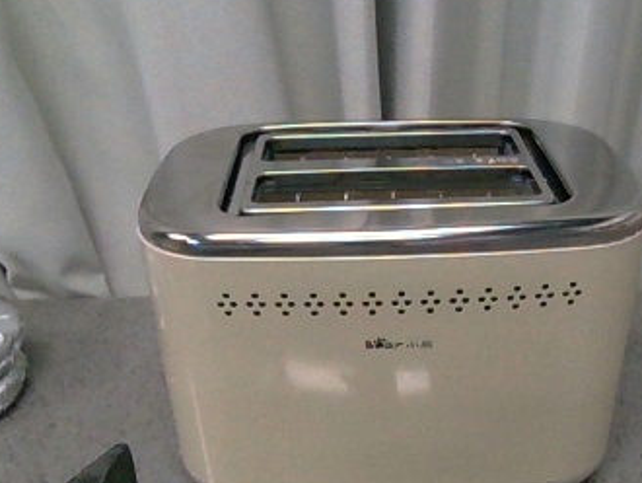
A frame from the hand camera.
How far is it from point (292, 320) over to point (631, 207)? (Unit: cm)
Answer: 16.8 centimetres
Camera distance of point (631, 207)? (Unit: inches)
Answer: 14.1 inches
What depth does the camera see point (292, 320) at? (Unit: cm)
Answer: 36.2 centimetres
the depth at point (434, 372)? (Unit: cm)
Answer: 37.5 centimetres
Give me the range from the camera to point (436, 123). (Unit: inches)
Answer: 18.5 inches
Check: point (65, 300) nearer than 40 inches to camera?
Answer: Yep
